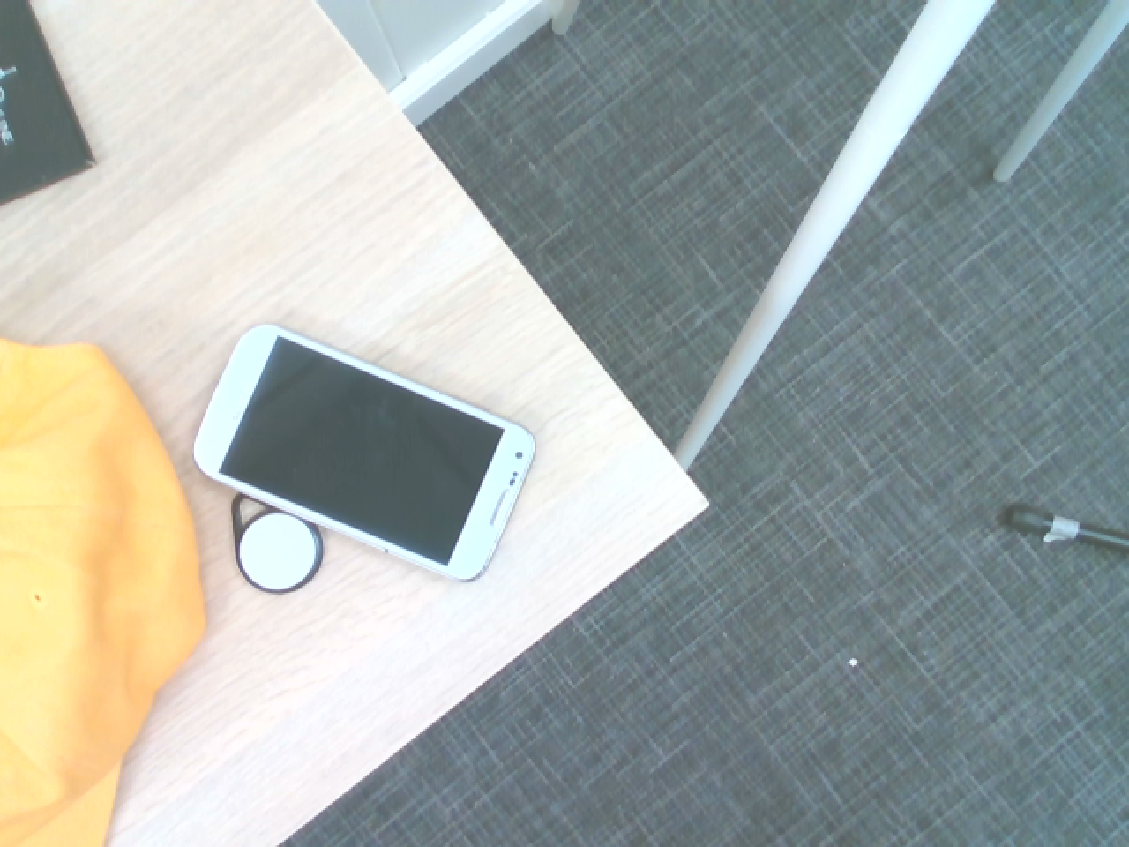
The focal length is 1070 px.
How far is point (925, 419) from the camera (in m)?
1.18
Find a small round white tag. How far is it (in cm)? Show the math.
Location: (277, 549)
Edges: (234, 535), (317, 570)
Size in the image = √((317 − 234)² + (570 − 535)²) = 90 px
True size ≈ 3.6 cm
Depth = focal length × true size ÷ size in the image = 1070 × 3.6 ÷ 90 = 42.8 cm
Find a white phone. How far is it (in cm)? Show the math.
Location: (367, 450)
Edges: (215, 391), (510, 513)
Size in the image = √((510 − 215)² + (513 − 391)²) = 319 px
True size ≈ 12.8 cm
Depth = focal length × true size ÷ size in the image = 1070 × 12.8 ÷ 319 = 42.9 cm
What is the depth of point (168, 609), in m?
0.41
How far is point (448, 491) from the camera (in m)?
0.43
